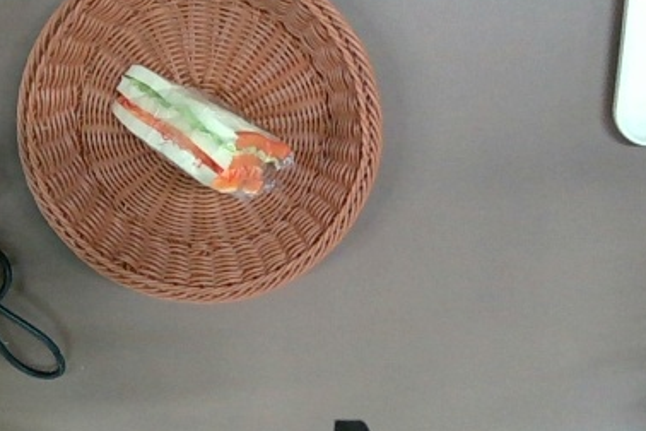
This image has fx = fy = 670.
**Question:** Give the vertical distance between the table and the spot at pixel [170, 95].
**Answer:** ~7.1 cm

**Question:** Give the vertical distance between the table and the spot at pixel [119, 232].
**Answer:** ~2.9 cm

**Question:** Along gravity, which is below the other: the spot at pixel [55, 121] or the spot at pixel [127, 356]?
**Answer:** The spot at pixel [127, 356]

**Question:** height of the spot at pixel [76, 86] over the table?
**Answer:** ~1.7 cm

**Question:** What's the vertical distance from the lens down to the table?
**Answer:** ~57.5 cm

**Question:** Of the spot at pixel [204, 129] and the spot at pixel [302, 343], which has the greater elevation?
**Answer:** The spot at pixel [204, 129]

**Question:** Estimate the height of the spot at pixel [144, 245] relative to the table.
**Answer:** ~2.6 cm

